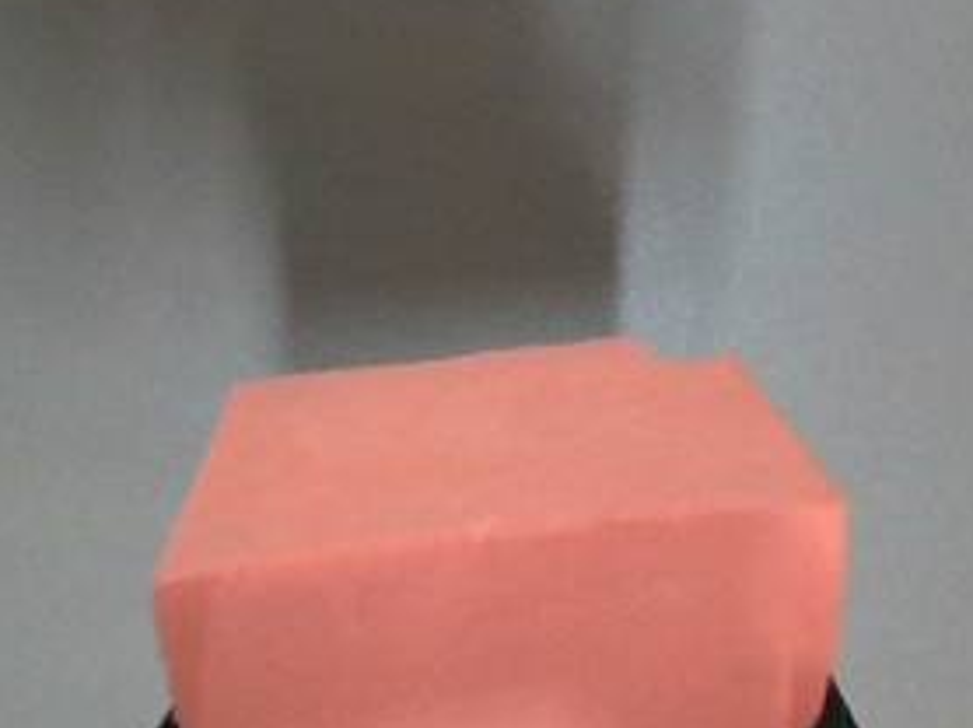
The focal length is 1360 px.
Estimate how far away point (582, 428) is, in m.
0.146
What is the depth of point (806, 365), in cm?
26.4
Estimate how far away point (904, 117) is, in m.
0.256
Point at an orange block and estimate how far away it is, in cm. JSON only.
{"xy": [498, 607], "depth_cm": 12.1}
